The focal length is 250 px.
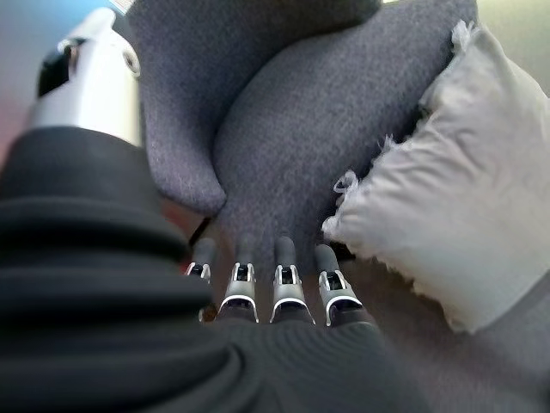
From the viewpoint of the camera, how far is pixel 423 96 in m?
0.406

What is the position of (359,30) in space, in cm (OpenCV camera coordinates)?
(21.1, -35.0, 49.2)

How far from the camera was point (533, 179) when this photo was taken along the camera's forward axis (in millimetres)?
344

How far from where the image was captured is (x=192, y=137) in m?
0.628

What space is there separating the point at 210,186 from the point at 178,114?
0.788 feet

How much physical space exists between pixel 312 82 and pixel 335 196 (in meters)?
0.253

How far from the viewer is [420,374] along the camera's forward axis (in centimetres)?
52.5

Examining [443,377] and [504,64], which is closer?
[504,64]

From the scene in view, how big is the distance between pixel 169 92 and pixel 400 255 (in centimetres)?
66.3

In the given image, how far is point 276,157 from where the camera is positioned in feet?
1.649

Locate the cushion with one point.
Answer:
(456, 199)

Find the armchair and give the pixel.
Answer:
[293,146]

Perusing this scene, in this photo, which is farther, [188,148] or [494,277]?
[188,148]

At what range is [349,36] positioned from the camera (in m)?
0.507

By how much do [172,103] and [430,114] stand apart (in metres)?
0.576

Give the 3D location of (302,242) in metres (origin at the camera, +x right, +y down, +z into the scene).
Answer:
(0.094, 0.061, 0.467)

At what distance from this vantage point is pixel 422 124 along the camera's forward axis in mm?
398

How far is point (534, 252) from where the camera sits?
0.384m

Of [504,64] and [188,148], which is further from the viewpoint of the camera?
[188,148]
